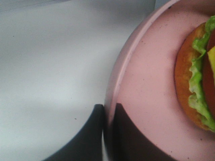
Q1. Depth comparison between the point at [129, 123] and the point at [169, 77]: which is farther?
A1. point at [169, 77]

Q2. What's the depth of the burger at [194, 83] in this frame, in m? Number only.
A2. 0.124

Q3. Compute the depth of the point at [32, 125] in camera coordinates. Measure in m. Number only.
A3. 0.212

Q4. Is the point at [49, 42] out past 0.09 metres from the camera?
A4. Yes.

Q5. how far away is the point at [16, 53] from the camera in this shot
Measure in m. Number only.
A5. 0.202

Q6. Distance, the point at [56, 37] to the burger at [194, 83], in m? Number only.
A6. 0.172

